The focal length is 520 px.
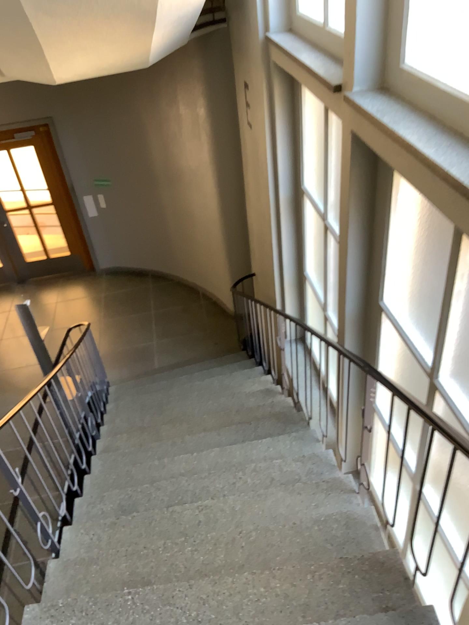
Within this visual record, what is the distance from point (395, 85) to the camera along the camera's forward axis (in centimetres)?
221

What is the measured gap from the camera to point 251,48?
14.1 ft

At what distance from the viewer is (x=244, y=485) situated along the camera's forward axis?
3096 mm

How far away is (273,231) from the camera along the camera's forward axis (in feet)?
15.7

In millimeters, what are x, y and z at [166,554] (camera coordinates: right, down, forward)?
(-324, 1197, 2520)

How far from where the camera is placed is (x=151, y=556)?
252cm

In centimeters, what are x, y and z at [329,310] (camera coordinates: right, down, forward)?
(75, 3, 410)

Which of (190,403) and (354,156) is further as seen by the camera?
(190,403)

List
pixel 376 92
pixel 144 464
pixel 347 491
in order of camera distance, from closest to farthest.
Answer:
1. pixel 376 92
2. pixel 347 491
3. pixel 144 464

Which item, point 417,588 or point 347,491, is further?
point 347,491

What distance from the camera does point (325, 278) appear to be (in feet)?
13.5

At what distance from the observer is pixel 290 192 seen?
4.36 meters

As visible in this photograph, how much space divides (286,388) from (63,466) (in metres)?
2.09

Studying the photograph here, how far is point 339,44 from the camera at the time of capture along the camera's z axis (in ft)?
9.26

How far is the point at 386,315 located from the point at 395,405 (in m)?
0.87

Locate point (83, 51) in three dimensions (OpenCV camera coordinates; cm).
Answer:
(-106, -179, 369)

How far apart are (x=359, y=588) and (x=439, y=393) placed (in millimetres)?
913

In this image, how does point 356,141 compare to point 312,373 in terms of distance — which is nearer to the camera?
point 356,141

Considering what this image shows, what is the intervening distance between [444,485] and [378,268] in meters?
1.28

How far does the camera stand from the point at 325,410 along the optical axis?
345 centimetres

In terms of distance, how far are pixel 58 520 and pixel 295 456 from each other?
4.88 ft

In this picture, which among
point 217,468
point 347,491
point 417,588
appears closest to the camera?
point 417,588

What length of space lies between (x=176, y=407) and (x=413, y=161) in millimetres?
3395
